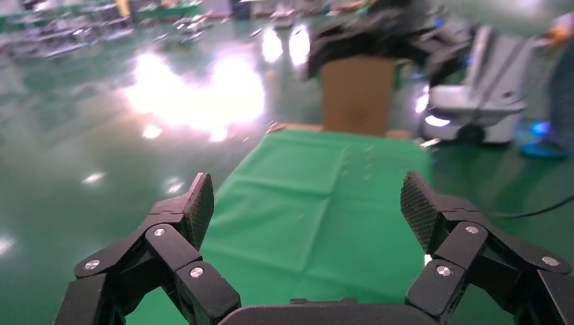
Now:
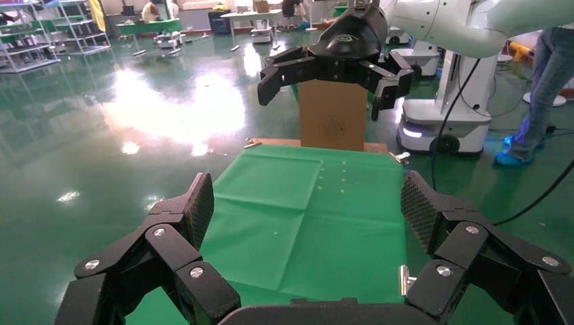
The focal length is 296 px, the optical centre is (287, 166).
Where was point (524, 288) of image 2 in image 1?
on the gripper
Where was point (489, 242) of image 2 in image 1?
on the gripper
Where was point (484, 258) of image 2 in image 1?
on the gripper
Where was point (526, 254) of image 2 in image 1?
on the gripper
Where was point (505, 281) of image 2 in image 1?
on the gripper
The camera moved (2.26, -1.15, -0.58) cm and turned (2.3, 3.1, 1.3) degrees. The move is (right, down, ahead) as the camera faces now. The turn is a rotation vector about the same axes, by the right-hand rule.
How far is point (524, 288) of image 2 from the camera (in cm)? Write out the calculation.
In image 1: it moves with the camera, so can't triangulate
Depth by eye ≈ 9.3 cm
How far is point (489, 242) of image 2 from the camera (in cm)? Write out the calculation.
In image 1: it moves with the camera, so can't triangulate
Depth by eye ≈ 10.5 cm
